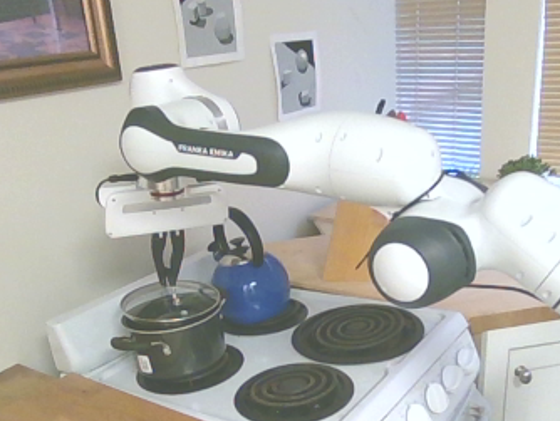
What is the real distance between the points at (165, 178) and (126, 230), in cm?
20.2
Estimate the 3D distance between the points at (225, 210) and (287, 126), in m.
0.315
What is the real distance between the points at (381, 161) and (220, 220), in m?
0.418
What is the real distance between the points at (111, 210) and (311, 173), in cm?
37.7
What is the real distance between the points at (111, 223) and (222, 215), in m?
0.177
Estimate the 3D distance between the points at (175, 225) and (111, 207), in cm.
10.5
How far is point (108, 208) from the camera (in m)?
1.019
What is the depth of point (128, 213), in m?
1.034
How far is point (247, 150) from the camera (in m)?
0.792
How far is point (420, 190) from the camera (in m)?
0.749
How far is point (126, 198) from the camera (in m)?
1.021
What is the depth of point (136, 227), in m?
1.050
